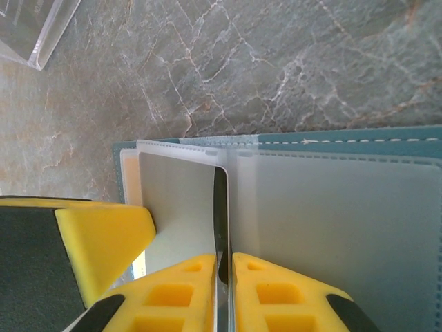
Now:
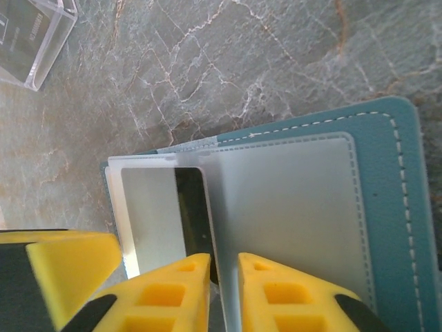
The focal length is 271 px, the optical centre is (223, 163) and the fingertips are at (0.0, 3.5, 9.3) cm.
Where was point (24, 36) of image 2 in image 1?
[28, 8]
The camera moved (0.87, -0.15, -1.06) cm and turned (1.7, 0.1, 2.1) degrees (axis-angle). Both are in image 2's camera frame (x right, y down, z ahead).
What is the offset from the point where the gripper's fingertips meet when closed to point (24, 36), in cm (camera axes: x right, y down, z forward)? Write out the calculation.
Same point in image 1: (28, 8)
Lens distortion: small
Corrected for the turn = (28, 8) rotated by (-1.7, -0.1, -2.1) degrees = (25, 25)
Parallax in y = 25 - 36 = -11 px
Pixels from centre = 25 - 163 = -138 px
Depth = (focal length * move down - pixels from centre * move ahead) / parallax = (271 * (-0.15) - (-138) * (-1.06)) / (-11) = (-40.65 - 146.28) / (-11) = -186.93 / (-11) = 17.0 cm
Right of the camera ≈ -12.7 cm
Down from the camera ≈ -8.1 cm
Offset = (right, down, depth) - fingertips = (-12.7, -8.1, 17.0) - (0.0, 3.5, 9.3) = (-12.7, -11.6, 7.7) cm
Would closing now pinch that exact spot? no
